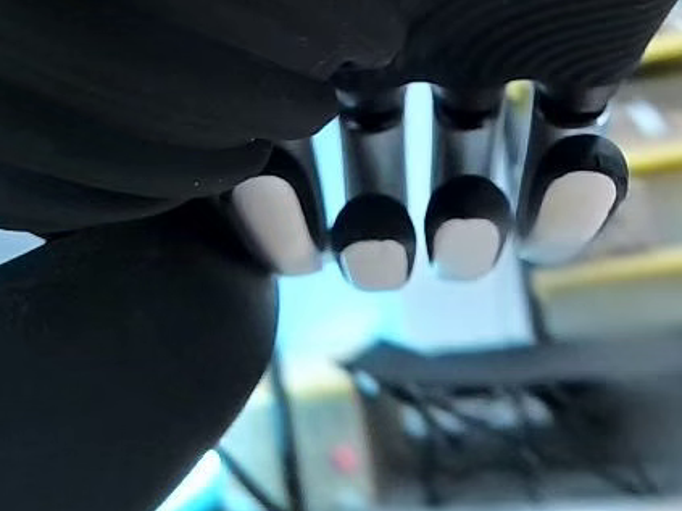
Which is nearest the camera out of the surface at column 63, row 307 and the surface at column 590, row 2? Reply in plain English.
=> The surface at column 590, row 2, it seems.
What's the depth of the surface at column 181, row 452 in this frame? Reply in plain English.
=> The camera is 93 mm from the surface at column 181, row 452.
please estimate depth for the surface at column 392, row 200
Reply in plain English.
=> Roughly 115 mm from the viewpoint.
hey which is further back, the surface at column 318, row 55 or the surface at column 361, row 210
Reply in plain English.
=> The more distant is the surface at column 361, row 210.
